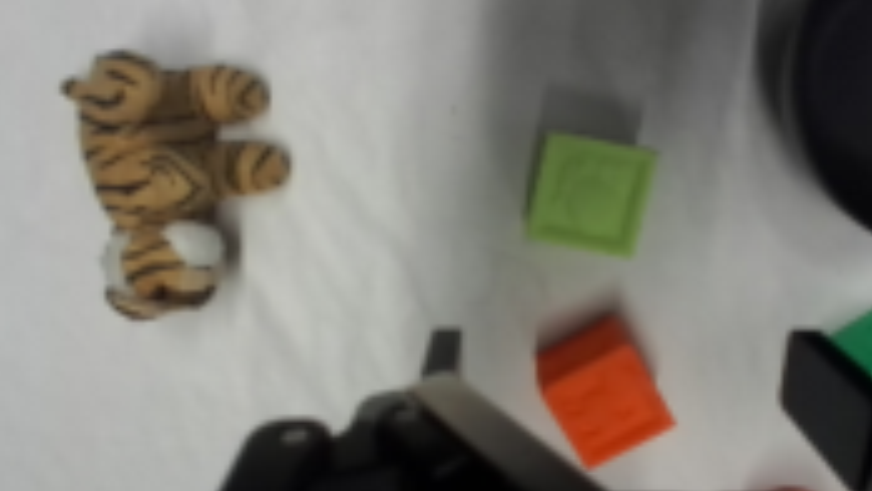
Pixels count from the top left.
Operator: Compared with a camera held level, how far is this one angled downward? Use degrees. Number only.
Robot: 78
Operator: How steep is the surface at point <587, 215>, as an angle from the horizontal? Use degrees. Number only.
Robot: 6
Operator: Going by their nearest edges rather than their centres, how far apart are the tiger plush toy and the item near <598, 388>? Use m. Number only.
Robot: 0.173
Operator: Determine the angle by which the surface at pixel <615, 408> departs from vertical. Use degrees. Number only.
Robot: 86
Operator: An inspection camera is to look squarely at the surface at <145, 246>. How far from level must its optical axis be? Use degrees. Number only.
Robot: 75
